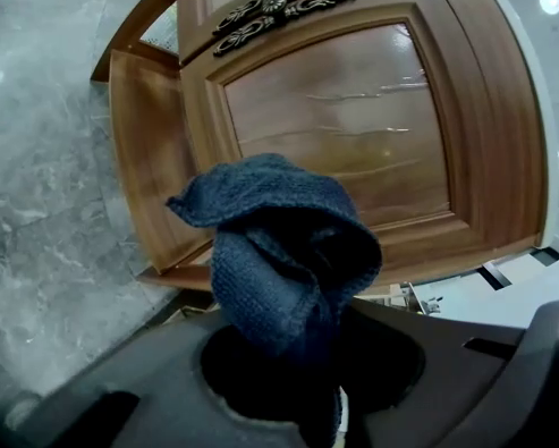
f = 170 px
i need the depth for the point at (394, 262)

~134 millimetres

Which one is farther, camera-wise: the point at (428, 129) or the point at (192, 66)?

the point at (192, 66)

What's the range from the camera to the point at (348, 67)?

~99 millimetres

Going by depth from the camera, is the point at (181, 116) the nearer one relative to the point at (331, 158)? Answer yes or no.

no

Tell me the distance between the camera and the point at (233, 69).

~130 millimetres

How long would a straight line from the point at (428, 129) to the point at (233, 69) be?

~186 millimetres

